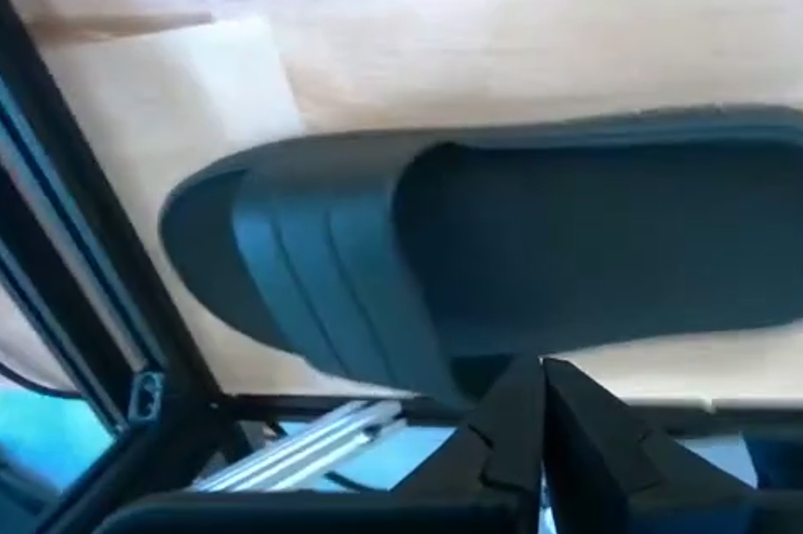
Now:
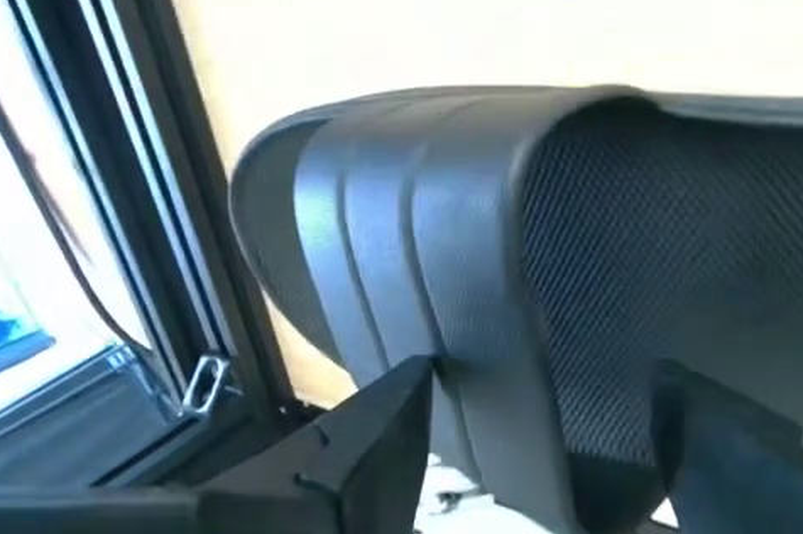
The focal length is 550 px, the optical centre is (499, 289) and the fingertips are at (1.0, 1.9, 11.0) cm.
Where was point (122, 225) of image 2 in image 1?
[33, 283]
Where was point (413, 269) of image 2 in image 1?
[339, 269]
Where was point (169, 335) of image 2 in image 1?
[91, 365]
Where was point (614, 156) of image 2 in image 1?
[447, 178]
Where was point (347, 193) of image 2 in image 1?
[280, 223]
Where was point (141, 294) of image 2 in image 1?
[58, 338]
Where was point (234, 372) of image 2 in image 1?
[170, 381]
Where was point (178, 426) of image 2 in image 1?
[128, 436]
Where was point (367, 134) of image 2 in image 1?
[284, 184]
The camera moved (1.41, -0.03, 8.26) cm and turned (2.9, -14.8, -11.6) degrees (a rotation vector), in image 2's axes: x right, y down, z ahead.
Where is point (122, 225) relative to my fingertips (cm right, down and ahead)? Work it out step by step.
Same point in image 1: (33, 283)
Lens distortion: small
Corrected for the turn = (33, 283) rotated by (-2.9, 14.8, 11.6) degrees = (243, 244)
Disparity in x = 243 - 122 = 121 px
Pixels from centre = 243 - 499 = -256 px
Depth = (focal length * move right - pixels from centre * move ahead) / disparity = (550 * 1.41 - (-256) * 8.26) / 121 = (775.5 - (-2114.56)) / 121 = 2890.06 / 121 = 23.9 cm
Right of the camera ≈ -16.6 cm
Down from the camera ≈ -2.8 cm
Offset = (right, down, depth) - fingertips = (-16.6, -2.8, 23.9) - (1.0, 1.9, 11.0) = (-17.6, -4.7, 12.9) cm
Between the fingers? no
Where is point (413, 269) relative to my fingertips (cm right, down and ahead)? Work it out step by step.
Same point in image 1: (339, 269)
Lens distortion: small
Corrected for the turn = (339, 269) rotated by (-2.9, 14.8, 11.6) degrees = (489, 281)
Disparity in x = 489 - 413 = 76 px
Pixels from centre = 489 - 499 = -10 px
Depth = (focal length * move right - pixels from centre * move ahead) / disparity = (550 * 1.41 - (-10) * 8.26) / 76 = (775.5 - (-82.6)) / 76 = 858.1 / 76 = 11.3 cm
Right of the camera = (x - centre x) * depth / focal length = (413 - 499) * 11.3 / 550 = -1.8 cm
Down from the camera = (y - centre y) * depth / focal length = (269 - 289) * 11.3 / 550 = -0.4 cm
Offset = (right, down, depth) - fingertips = (-1.8, -0.4, 11.3) - (1.0, 1.9, 11.0) = (-2.8, -2.3, 0.3) cm
Between the fingers? no
